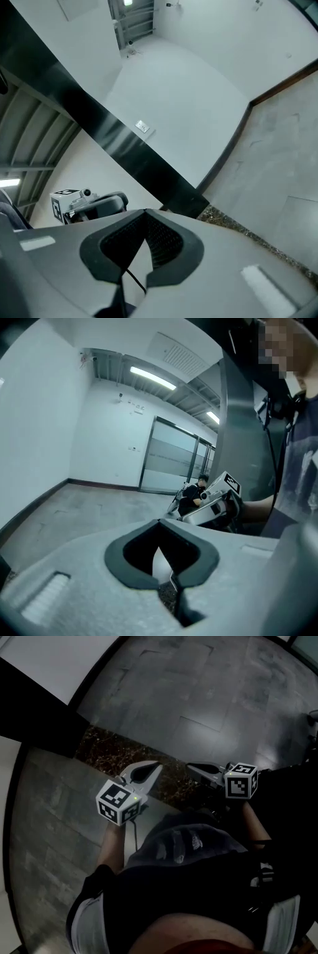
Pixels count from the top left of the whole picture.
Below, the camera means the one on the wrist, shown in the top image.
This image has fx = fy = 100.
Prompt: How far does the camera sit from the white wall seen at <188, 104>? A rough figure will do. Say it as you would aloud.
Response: one hundred seventy-two centimetres

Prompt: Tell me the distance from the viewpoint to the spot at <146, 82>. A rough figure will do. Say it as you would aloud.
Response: one hundred sixty-five centimetres

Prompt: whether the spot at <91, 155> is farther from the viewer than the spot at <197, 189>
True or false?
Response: true

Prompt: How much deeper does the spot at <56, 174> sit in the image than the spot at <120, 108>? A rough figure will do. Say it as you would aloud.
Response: thirty centimetres

